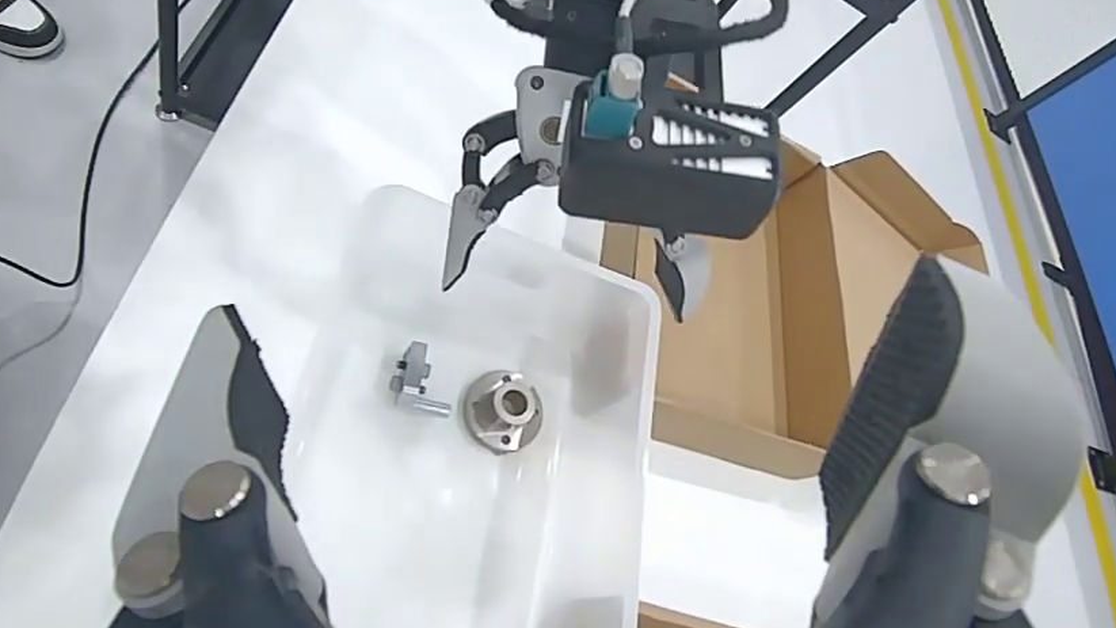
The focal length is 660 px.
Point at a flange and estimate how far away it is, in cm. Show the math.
Pixel: (503, 410)
Edge pixels: (480, 376), (524, 446)
Size in the image = sqrt((524 - 480)^2 + (446 - 376)^2) = 83 px
Actual size: about 5.3 cm
Depth = focal length * actual size / size in the image = 660 * 5.3 / 83 = 42.1 cm
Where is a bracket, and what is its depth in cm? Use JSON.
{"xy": [416, 383], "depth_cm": 40.3}
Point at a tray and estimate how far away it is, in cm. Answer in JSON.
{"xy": [568, 556], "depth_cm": 39.7}
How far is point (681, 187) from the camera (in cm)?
19.5
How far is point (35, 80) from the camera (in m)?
0.851
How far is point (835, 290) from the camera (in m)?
0.578
